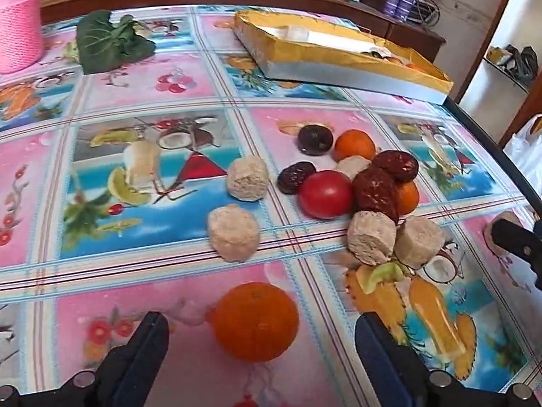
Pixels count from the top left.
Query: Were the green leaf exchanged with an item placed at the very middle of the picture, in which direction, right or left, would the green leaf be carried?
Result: right
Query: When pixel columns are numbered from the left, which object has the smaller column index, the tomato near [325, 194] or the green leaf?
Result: the green leaf
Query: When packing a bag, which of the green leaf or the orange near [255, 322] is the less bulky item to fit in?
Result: the orange
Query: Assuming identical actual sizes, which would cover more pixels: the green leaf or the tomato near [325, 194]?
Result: the tomato
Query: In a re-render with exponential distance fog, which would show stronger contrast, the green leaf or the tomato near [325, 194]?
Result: the tomato
